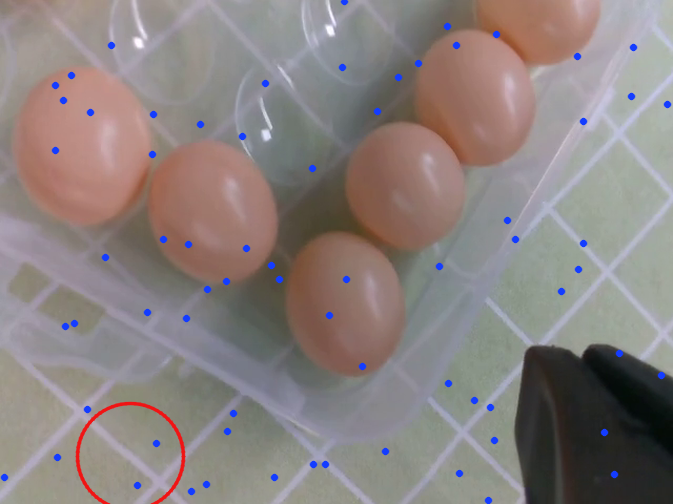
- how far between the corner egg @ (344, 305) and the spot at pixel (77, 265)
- around 95 mm
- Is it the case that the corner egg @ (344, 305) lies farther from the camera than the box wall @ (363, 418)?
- nope
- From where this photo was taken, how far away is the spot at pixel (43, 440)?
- around 219 mm
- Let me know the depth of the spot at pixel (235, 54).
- around 233 mm
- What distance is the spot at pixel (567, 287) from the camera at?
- around 255 mm
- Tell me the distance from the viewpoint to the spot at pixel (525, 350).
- around 251 mm
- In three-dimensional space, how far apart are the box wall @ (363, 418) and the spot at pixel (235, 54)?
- around 143 mm
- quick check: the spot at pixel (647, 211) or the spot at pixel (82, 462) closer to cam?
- the spot at pixel (82, 462)
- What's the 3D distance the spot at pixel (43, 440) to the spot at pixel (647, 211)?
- around 243 mm
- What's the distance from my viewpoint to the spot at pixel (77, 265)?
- around 223 mm
